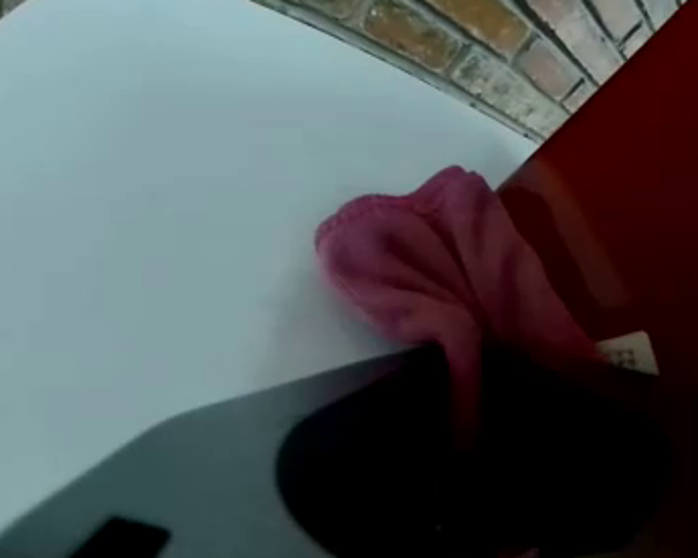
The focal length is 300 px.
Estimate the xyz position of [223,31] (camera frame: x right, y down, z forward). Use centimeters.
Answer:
(-10.8, -17.0, 18.5)

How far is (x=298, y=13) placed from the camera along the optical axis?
21.9 centimetres

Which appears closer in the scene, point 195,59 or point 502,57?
point 195,59

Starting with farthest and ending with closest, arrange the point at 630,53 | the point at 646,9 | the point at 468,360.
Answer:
the point at 630,53 → the point at 646,9 → the point at 468,360

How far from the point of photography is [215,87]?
16.7 centimetres

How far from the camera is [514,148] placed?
13.30 inches

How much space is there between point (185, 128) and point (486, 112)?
1.139 ft

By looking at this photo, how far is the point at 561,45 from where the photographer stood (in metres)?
0.23

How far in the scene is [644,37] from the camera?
187mm

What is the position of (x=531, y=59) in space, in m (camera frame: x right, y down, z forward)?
(0.202, -0.259, 0.250)

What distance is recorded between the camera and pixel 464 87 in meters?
0.29

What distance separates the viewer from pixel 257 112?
0.17 meters

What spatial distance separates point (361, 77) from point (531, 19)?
0.669 ft

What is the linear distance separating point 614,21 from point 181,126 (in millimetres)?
461

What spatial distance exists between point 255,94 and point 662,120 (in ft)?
0.72

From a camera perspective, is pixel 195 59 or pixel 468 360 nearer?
pixel 468 360

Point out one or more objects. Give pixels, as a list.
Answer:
- limp-looking cloth (419, 261)

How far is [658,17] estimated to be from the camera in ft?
0.51
